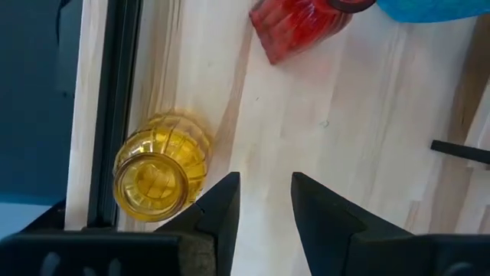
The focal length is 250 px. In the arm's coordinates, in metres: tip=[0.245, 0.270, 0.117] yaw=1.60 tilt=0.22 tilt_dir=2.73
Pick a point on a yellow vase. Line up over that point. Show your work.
Yellow vase: pixel (164, 154)
Where the gripper would land: (245, 139)
Offset right in the picture ~ -0.050 m
Offset up in the picture ~ 0.009 m (as if seen from straight overhead; perspective puts the point's pixel below the landing spot)
Picture right, in the arm's axes = (cos(yaw), sin(yaw)) = (cos(1.60), sin(1.60)) = (-0.029, 1.000)
Picture up, in the arm's axes = (-sin(yaw), cos(yaw)) = (-1.000, -0.029)
Move = offset right * picture right + offset up * picture up = -0.050 * (-0.029, 1.000) + 0.009 * (-1.000, -0.029) = (-0.008, -0.050) m
Target = tip + move = (0.245, 0.270) + (-0.008, -0.050) = (0.237, 0.220) m
Length of the move = sqrt((-0.008)**2 + (-0.050)**2) = 0.051 m
Lined up before the move (within 0.02 m)? 0.051 >= 0.02, so no
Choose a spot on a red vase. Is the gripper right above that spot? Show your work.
Red vase: pixel (293, 23)
Where the gripper would land: (245, 139)
Offset right in the picture ~ 0.027 m
Offset up in the picture ~ 0.086 m
Picture right, in the arm's axes = (cos(yaw), sin(yaw)) = (cos(1.60), sin(1.60)) = (-0.029, 1.000)
Picture up, in the arm's axes = (-sin(yaw), cos(yaw)) = (-1.000, -0.029)
Move = offset right * picture right + offset up * picture up = 0.027 * (-0.029, 1.000) + 0.086 * (-1.000, -0.029) = (-0.087, 0.025) m
Target = tip + move = (0.245, 0.270) + (-0.087, 0.025) = (0.158, 0.295) m
Length of the move = sqrt((-0.087)**2 + 0.025**2) = 0.091 m
Lined up (within 0.02 m)? 0.091 >= 0.02, so no
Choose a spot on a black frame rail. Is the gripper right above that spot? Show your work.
Black frame rail: pixel (101, 185)
Where the gripper would land: (245, 139)
Offset right in the picture ~ -0.128 m
Offset up in the picture ~ -0.036 m
Picture right, in the arm's axes = (cos(yaw), sin(yaw)) = (cos(1.60), sin(1.60)) = (-0.029, 1.000)
Picture up, in the arm's axes = (-sin(yaw), cos(yaw)) = (-1.000, -0.029)
Move = offset right * picture right + offset up * picture up = -0.128 * (-0.029, 1.000) + (-0.036) * (-1.000, -0.029) = (0.040, -0.127) m
Target = tip + move = (0.245, 0.270) + (0.040, -0.127) = (0.285, 0.143) m
Length of the move = sqrt(0.040**2 + (-0.127)**2) = 0.133 m
Lined up (within 0.02 m)? 0.133 >= 0.02, so no
